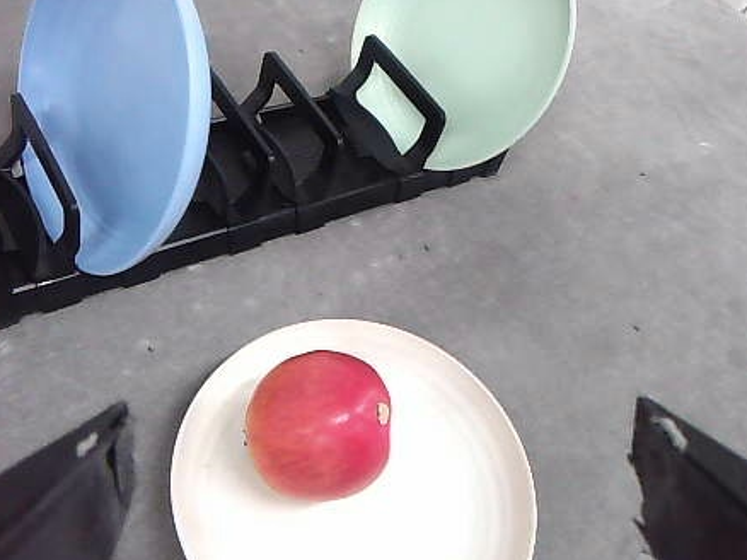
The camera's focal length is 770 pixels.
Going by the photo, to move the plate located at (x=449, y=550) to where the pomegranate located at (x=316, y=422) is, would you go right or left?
left
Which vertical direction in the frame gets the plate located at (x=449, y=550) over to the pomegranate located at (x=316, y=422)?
up
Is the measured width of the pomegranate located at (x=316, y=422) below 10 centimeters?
Yes.
